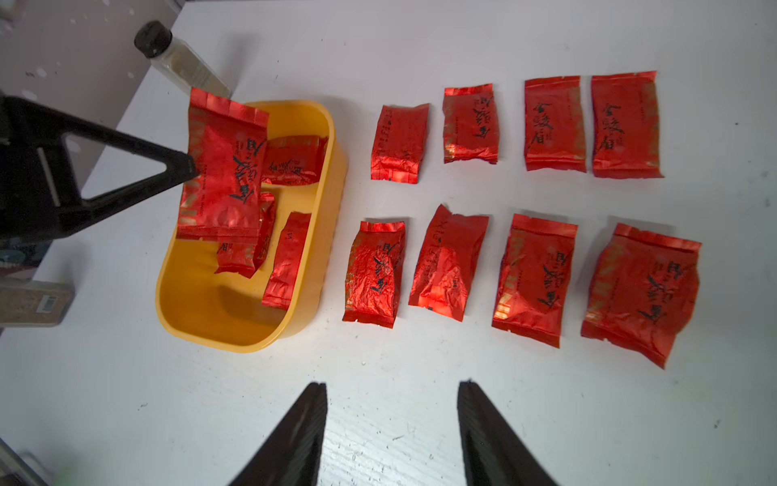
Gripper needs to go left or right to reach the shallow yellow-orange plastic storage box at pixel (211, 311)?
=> left
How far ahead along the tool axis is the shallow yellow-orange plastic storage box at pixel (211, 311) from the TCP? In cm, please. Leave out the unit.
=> 17.6
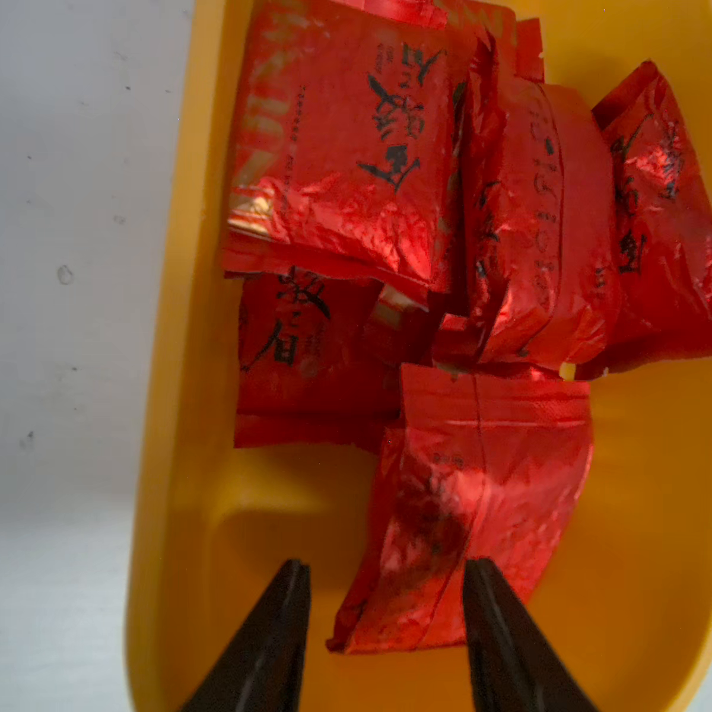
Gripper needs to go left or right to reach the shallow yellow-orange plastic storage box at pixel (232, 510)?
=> left
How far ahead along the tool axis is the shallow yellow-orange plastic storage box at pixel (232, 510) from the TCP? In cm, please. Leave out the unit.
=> 3.4
